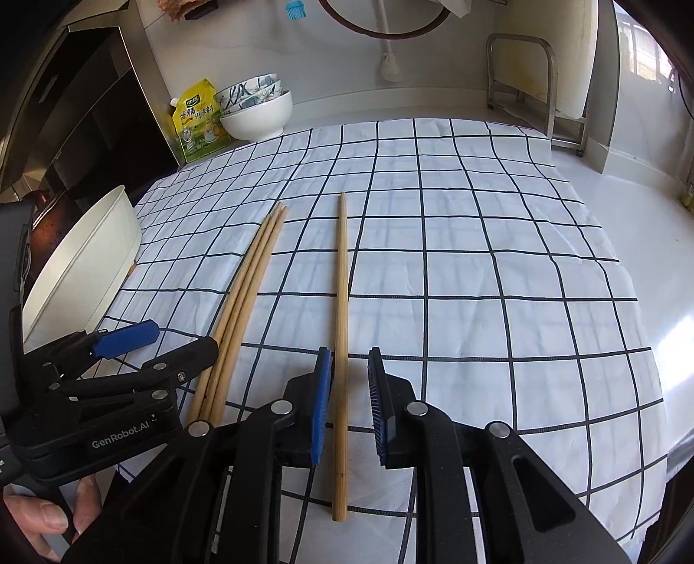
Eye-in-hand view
Operator: Can you tell how far the lone chopstick at column 341, row 329 is from the camera? Measure in inches. Reply in plain English.
Robot: I'd estimate 5.8 inches.
Operator: Nearer to camera: the bench cloth at column 476, row 260, or point column 495, row 211? Reply in plain English.
Robot: The bench cloth at column 476, row 260 is the nearer one.
Operator: What's the distance to point column 391, row 194 from the camera position? Measure in inches. Reply in plain English.
Robot: 8.7 inches or so.
Operator: Of point column 148, row 291 and point column 496, row 296, which is a longer way from the camera? Reply in plain English.
Robot: Point column 148, row 291 is more distant.
Operator: How far is point column 389, row 281 from where the picture was taken? Measure in inches. Reply in plain English.
Robot: 6.4 inches, roughly.
